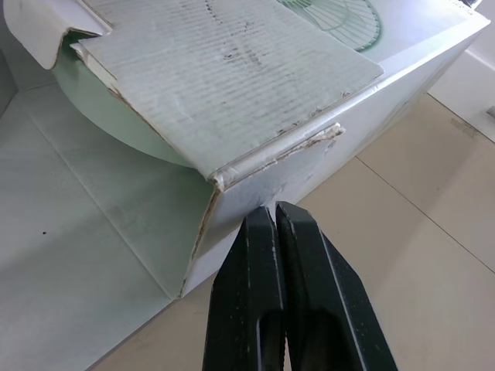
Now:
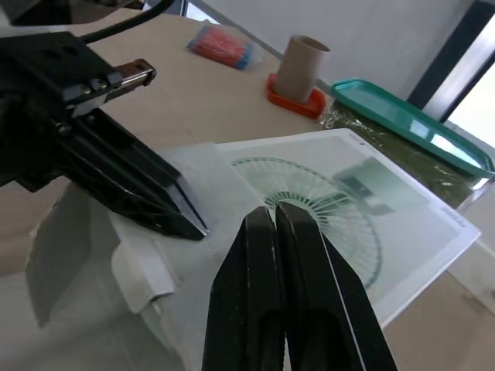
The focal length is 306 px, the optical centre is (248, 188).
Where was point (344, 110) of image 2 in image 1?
out of view
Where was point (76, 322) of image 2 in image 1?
[13, 167]
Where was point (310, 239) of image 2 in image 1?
on the gripper
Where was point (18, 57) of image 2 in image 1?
out of view
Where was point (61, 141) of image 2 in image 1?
out of view
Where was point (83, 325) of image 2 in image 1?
[24, 170]
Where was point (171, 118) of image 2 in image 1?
out of view
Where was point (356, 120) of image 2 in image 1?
out of view
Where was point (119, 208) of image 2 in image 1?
out of view
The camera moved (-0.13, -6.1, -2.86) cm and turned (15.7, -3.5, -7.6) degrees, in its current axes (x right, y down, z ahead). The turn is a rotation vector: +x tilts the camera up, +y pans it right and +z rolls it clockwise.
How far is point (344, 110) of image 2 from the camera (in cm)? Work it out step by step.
Same point in image 1: out of view, so can't triangulate
Depth by eye: about 41.4 cm
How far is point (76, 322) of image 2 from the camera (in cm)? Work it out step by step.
Same point in image 1: (13, 167)
Lens distortion: small
Without the rotation = (13, 167) rotated by (-15.7, 3.5, 7.6) degrees = (39, 222)
Parallax in y = 222 - 322 = -100 px
Pixels from centre = 222 - 188 = 34 px
Depth = (focal length * move down - pixels from centre * move ahead) / parallax = (306 * (-6.1) - 34 * (-2.86)) / (-100) = (-1866.6 - (-97.24)) / (-100) = -1769.36 / (-100) = 17.7 cm
